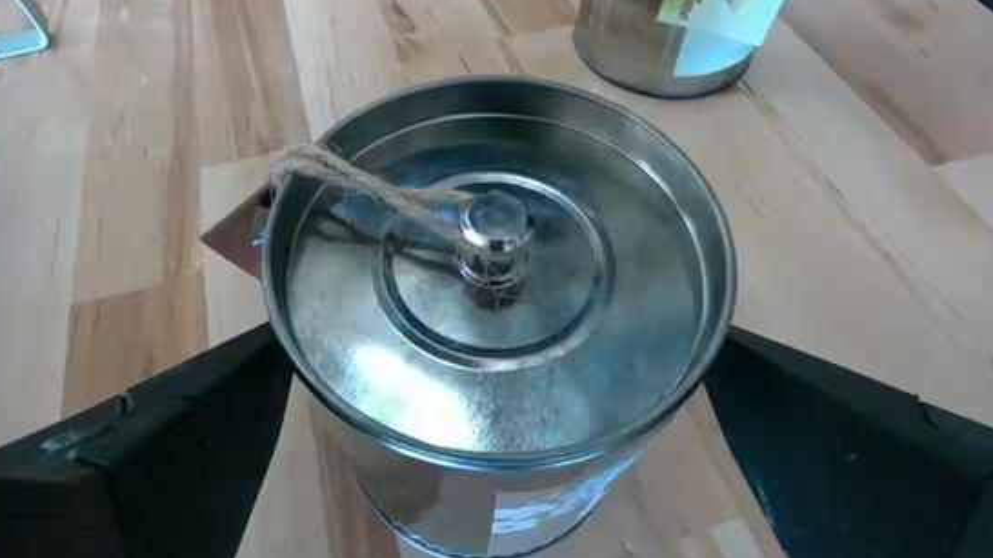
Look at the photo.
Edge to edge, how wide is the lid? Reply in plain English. Something like 80 mm.
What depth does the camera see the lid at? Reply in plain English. Roughly 95 mm from the viewpoint.
